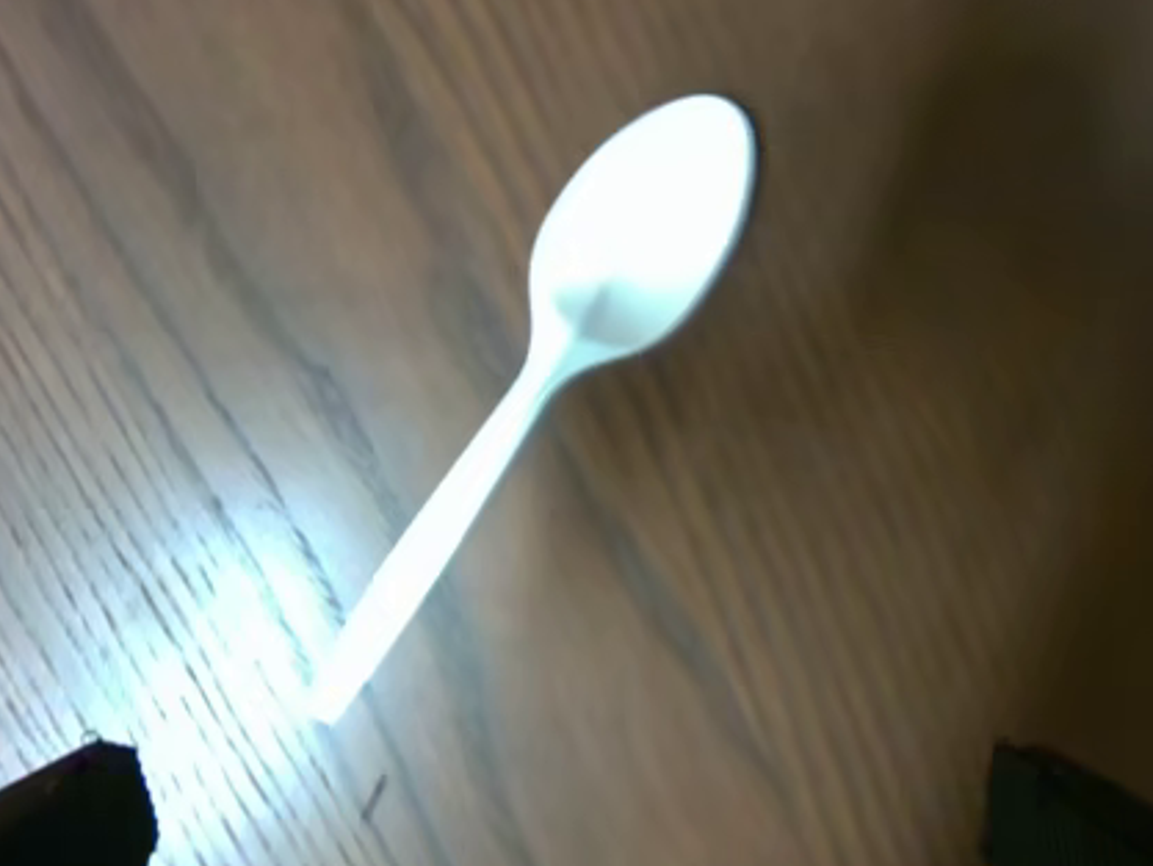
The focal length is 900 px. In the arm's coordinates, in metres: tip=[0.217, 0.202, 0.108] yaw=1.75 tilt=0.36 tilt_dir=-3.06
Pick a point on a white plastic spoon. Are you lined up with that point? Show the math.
White plastic spoon: at (640, 231)
Going straight down, the gripper lands at: (534, 572)
Offset right in the image: about 0.022 m
Offset up in the image: about 0.078 m
Image right, in the arm's axes = (cos(yaw), sin(yaw)) = (cos(1.75), sin(1.75)) = (-0.178, 0.984)
Image up, in the arm's axes = (-sin(yaw), cos(yaw)) = (-0.984, -0.178)
Move = offset right * image right + offset up * image up = 0.022 * (-0.178, 0.984) + 0.078 * (-0.984, -0.178) = (-0.081, 0.008) m
New position = tip + move = (0.217, 0.202) + (-0.081, 0.008) = (0.136, 0.210) m
Distance to move = sqrt((-0.081)^2 + 0.008^2) = 0.081 m
Lined up (within 0.02 m)? 0.081 >= 0.02, so no
